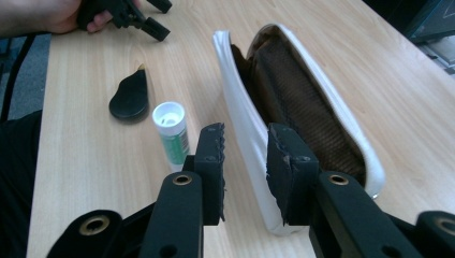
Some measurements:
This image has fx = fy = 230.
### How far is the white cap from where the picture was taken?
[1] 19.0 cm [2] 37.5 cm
[1]

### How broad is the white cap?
2.6 cm

